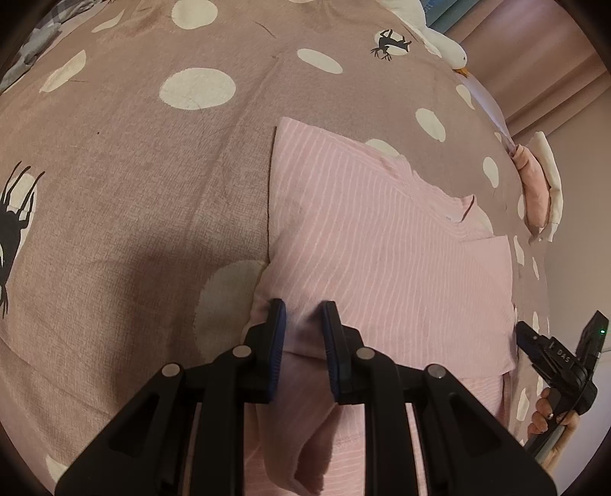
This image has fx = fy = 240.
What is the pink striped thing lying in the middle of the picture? It is a partly folded piece of clothing that looks like a shirt.
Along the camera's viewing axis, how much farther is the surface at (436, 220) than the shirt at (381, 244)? ~5 cm
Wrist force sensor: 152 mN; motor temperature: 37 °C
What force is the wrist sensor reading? 152 mN
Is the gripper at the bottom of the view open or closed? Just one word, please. Open
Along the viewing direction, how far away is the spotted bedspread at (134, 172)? ~11 cm
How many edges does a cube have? Twelve edges
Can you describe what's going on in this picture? A black two-fingered gripper is held over a pink striped garment on a brown bedspread with pale spots, while a hand holding another black gripper shows at the right.
